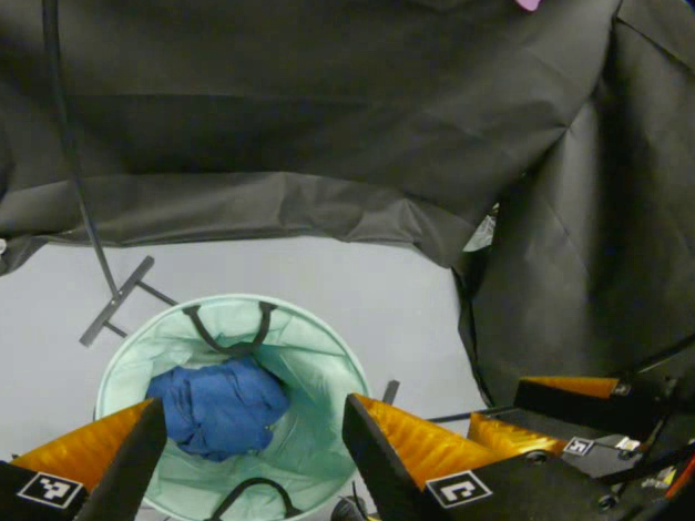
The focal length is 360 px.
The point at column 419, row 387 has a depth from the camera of 902 millimetres.
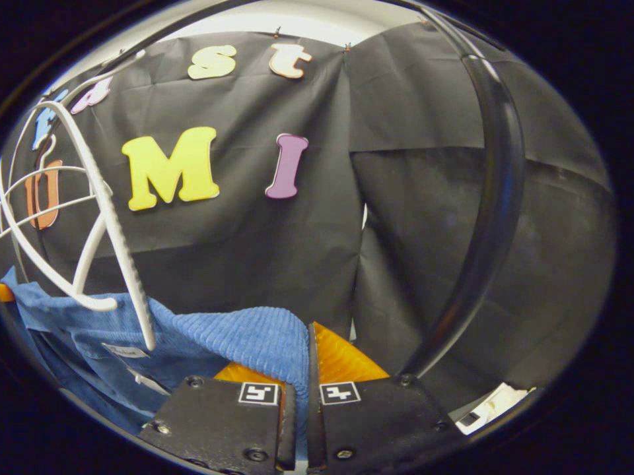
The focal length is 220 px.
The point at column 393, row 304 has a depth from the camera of 770 millimetres.
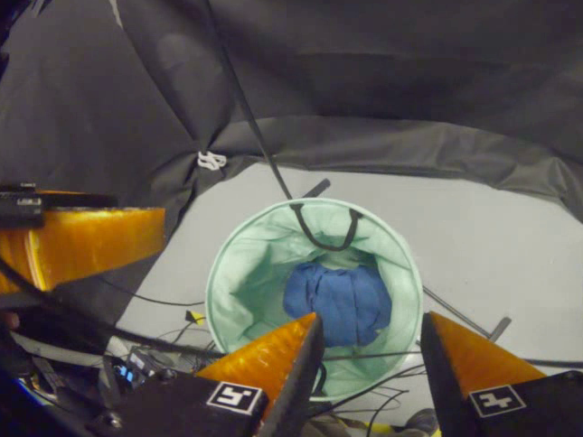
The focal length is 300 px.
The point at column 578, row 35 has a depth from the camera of 261 millimetres.
